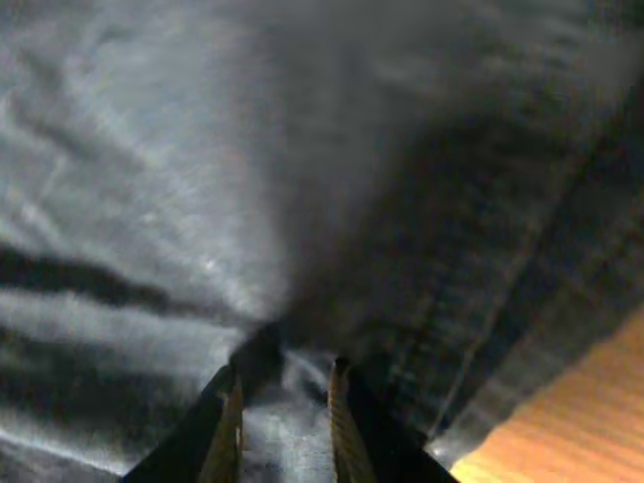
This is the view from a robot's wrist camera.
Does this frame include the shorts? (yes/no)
Yes

